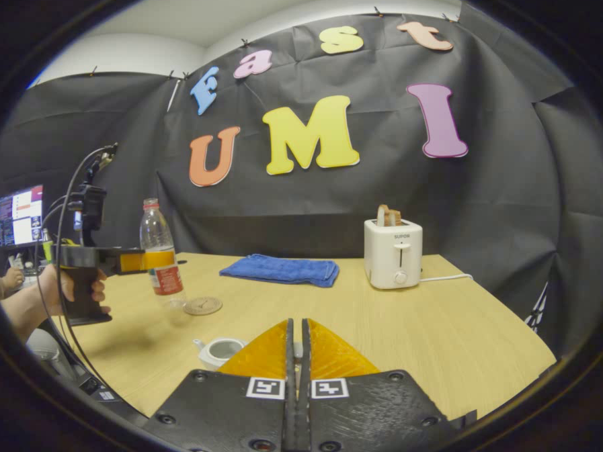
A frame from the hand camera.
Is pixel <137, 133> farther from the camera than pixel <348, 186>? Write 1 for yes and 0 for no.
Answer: 1
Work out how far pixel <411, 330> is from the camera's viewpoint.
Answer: 279 mm.
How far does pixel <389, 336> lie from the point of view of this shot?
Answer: 274 mm.
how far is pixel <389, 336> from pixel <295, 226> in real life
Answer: 546 mm.
